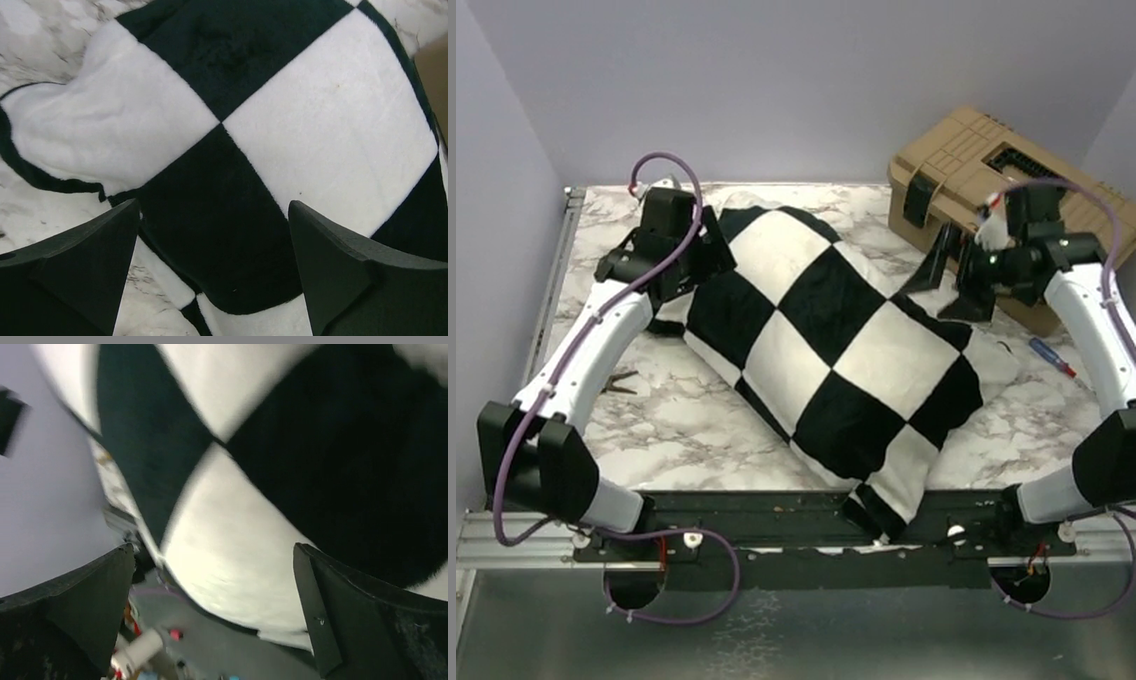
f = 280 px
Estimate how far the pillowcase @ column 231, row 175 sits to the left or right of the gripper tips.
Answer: Right 0.4in
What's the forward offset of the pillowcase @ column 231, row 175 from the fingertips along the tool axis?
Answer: 1.5in
